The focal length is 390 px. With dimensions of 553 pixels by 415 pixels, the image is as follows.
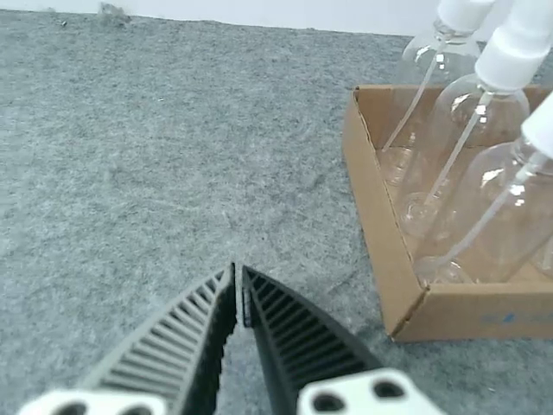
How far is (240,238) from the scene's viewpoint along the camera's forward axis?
0.212m

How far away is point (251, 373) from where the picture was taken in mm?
172

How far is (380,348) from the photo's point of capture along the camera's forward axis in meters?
0.186

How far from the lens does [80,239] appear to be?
0.688 feet

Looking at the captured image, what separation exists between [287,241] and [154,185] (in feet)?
0.285

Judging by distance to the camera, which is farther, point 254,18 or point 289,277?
point 254,18

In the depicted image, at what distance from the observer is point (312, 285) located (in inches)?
7.89

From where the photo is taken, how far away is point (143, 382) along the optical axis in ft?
0.280

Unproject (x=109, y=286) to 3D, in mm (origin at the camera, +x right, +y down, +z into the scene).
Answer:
(-82, 38, 194)

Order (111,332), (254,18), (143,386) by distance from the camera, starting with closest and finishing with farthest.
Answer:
1. (143,386)
2. (111,332)
3. (254,18)

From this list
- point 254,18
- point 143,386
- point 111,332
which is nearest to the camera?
point 143,386

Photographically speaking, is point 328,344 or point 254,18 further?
point 254,18

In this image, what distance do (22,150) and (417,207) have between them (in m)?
0.247

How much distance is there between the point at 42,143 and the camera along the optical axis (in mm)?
251

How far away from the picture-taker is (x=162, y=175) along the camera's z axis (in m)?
0.237

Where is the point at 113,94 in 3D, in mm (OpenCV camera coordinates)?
(-118, -84, 286)

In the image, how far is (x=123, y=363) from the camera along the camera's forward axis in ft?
0.299

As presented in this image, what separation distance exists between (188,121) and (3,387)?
7.13 inches

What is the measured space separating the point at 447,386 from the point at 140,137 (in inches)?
8.77

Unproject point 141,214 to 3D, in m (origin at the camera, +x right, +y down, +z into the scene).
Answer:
(-0.075, 0.002, 0.219)

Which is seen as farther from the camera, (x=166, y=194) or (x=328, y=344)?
(x=166, y=194)

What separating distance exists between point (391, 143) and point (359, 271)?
0.309 ft
